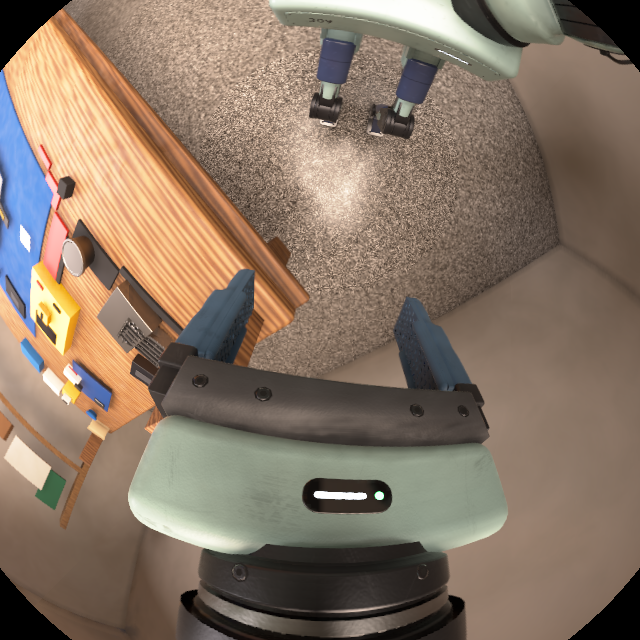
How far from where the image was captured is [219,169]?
0.910 meters

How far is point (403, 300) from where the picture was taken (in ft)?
4.197

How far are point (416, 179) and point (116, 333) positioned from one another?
1.240m

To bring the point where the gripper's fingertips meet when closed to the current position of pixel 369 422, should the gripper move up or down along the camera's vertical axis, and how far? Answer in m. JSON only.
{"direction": "down", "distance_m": 0.038}

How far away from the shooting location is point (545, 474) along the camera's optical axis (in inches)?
17.50

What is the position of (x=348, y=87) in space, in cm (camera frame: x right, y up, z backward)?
(12.0, 97.8, -69.0)

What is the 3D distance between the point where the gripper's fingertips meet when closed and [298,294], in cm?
35.6

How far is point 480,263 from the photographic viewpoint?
3.675 ft

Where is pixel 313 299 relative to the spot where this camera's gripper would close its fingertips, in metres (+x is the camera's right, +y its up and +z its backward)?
(-0.040, 0.098, -1.144)

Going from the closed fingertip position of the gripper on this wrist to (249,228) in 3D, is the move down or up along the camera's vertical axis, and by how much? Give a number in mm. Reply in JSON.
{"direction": "up", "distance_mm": 162}

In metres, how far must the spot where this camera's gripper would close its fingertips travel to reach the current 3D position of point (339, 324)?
1.236

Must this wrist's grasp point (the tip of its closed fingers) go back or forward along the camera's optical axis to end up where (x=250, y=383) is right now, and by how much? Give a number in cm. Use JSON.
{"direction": "back", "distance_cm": 9.1}

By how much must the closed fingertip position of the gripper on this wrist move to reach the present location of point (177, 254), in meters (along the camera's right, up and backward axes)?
(-0.275, 0.112, -0.243)

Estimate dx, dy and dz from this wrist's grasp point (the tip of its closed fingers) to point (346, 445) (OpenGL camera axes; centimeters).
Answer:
(0.1, -4.2, 9.9)

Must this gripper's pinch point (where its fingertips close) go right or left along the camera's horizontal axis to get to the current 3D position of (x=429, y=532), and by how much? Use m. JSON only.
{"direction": "right", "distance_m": 0.017}

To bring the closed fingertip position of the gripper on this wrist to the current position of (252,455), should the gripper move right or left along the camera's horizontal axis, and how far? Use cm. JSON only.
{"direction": "left", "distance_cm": 2.0}

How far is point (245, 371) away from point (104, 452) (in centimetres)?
279.8

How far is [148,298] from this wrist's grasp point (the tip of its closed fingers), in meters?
0.479

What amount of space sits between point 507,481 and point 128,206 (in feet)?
4.249

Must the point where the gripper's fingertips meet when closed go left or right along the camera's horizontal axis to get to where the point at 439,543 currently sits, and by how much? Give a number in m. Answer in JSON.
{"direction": "right", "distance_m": 0.020}
